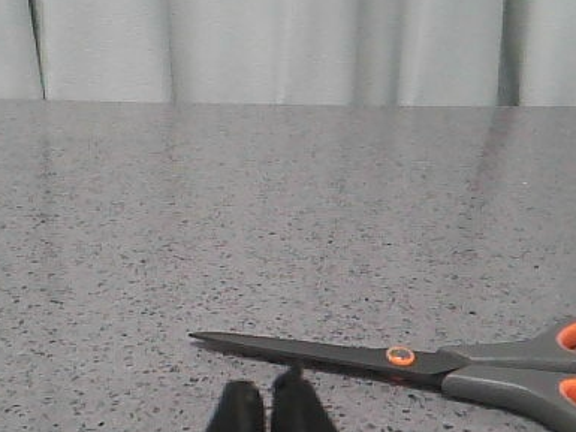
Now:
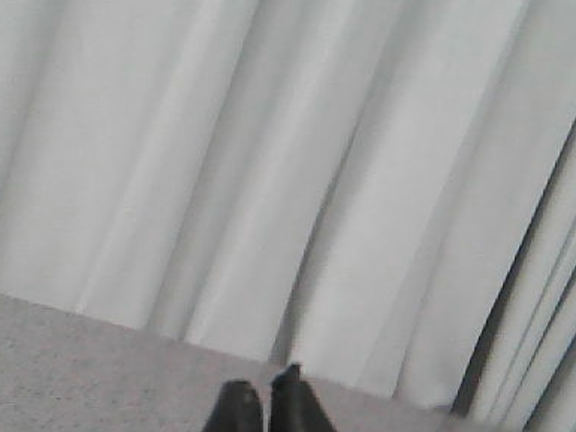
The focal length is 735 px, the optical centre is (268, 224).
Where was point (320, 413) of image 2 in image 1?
on the gripper
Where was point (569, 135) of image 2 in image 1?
out of view
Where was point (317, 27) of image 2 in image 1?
out of view
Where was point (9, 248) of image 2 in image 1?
[194, 60]
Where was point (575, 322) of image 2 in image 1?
out of view
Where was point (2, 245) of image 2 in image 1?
[186, 59]
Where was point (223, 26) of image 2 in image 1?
out of view
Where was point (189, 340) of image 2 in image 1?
[403, 105]
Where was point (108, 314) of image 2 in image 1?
[311, 99]
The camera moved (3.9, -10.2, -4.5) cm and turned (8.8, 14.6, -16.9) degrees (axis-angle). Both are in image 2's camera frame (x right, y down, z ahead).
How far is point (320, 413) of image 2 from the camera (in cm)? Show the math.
Match in image 1: it moves with the camera, so can't triangulate
Depth by eye ≈ 10.0 cm
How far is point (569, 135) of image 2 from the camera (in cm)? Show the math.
Match in image 1: out of view, so can't triangulate
Depth by eye ≈ 78.7 cm
